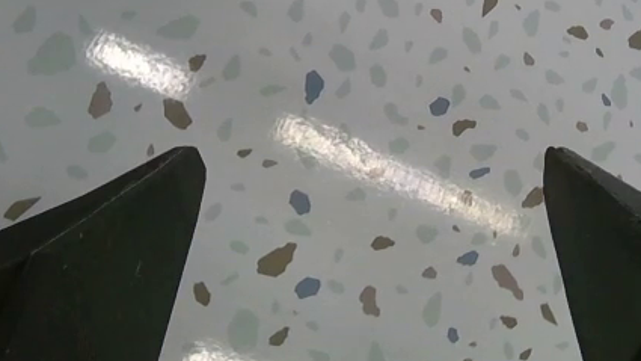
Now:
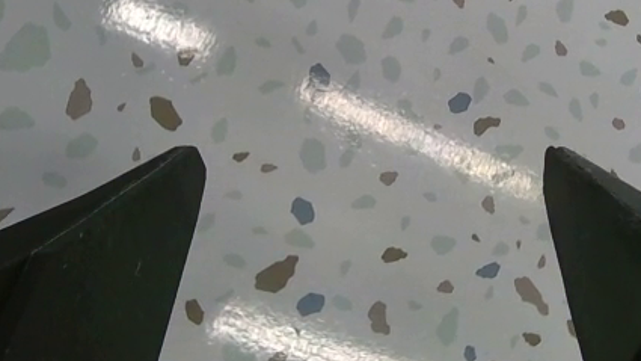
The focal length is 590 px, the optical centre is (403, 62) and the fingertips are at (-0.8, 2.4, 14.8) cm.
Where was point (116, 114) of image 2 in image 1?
[133, 113]
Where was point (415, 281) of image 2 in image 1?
[402, 268]
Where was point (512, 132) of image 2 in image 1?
[486, 133]
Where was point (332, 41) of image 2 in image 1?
[326, 51]
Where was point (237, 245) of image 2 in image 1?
[241, 233]
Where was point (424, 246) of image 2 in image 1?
[410, 236]
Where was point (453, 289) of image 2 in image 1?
[436, 275]
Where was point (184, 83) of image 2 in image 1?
[194, 87]
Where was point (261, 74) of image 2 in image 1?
[263, 79]
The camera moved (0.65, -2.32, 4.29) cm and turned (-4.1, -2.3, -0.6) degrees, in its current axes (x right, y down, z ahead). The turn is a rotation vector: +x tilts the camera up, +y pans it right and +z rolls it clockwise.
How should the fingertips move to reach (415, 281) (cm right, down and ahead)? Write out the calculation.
Same point in image 1: (402, 268)
Lens distortion: small
Corrected for the turn = (402, 268) rotated by (4.1, 2.3, 0.6) degrees = (424, 222)
Parallax in y = 222 − 281 = -59 px
Pixels from centre = 222 − 62 = 160 px
Depth = (focal length × move down − pixels from centre × move ahead) ÷ parallax = (590 × (-2.32) − 160 × 4.29) ÷ (-59) = (-1368.8 − 686.4) ÷ (-59) = -2055.2 ÷ (-59) = 34.8 cm
Right of the camera = (x − centre x) × depth ÷ focal length = (415 − 403) × 34.8 ÷ 590 = 0.7 cm
Down from the camera = (y − centre y) × depth ÷ focal length = (281 − 62) × 34.8 ÷ 590 = 12.9 cm
Offset = (right, down, depth) − fingertips = (0.7, 12.9, 34.8) − (-0.8, 2.4, 14.8) = (1.5, 10.5, 20.0) cm
If I closed now, would that point be between the fingertips? no
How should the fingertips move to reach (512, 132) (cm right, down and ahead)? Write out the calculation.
Same point in image 1: (486, 133)
Lens distortion: small
Corrected for the turn = (486, 133) rotated by (4.1, 2.3, 0.6) degrees = (509, 92)
Parallax in y = 92 − 132 = -40 px
Pixels from centre = 92 − 62 = 30 px
Depth = (focal length × move down − pixels from centre × move ahead) ÷ parallax = (590 × (-2.32) − 30 × 4.29) ÷ (-40) = (-1368.8 − 128.7) ÷ (-40) = -1497.5 ÷ (-40) = 37.4 cm
Right of the camera = (x − centre x) × depth ÷ focal length = (512 − 403) × 37.4 ÷ 590 = 6.9 cm
Down from the camera = (y − centre y) × depth ÷ focal length = (132 − 62) × 37.4 ÷ 590 = 4.4 cm
Offset = (right, down, depth) − fingertips = (6.9, 4.4, 37.4) − (-0.8, 2.4, 14.8) = (7.7, 2.0, 22.6) cm
If I closed now, would that point be between the fingertips? no
